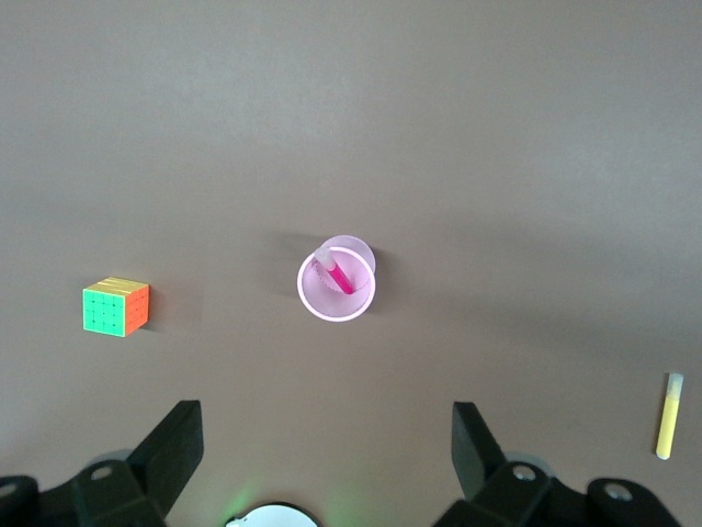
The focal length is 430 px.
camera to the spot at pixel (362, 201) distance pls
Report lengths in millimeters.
560 mm
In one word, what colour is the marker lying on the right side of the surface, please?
Yellow
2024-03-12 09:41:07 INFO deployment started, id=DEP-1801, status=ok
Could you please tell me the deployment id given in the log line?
The deployment id is DEP-1801.
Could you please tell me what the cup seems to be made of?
Plastic
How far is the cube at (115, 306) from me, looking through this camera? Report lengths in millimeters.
565 mm
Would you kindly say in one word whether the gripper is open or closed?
Open
